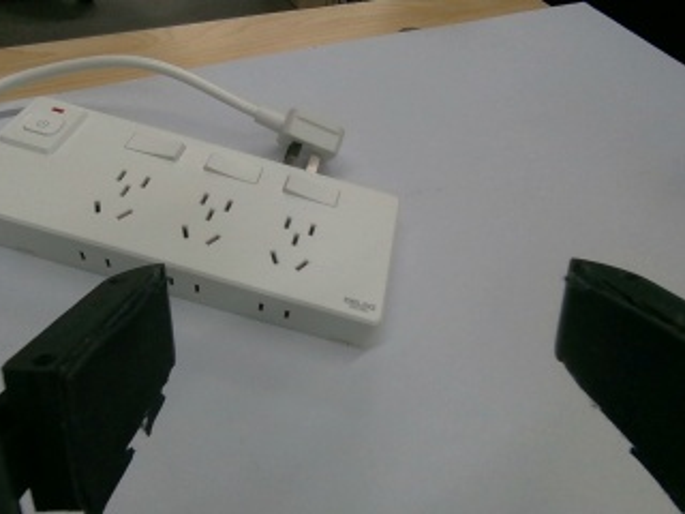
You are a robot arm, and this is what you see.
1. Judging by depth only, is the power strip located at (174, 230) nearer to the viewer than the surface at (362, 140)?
Yes.
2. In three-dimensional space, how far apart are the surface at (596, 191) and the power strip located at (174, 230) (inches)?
11.7in.
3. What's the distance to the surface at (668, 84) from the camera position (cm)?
48.6cm.
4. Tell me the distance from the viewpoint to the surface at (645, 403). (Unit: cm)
7.7cm.
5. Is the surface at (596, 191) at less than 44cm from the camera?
Yes.
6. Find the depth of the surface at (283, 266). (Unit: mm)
218mm.
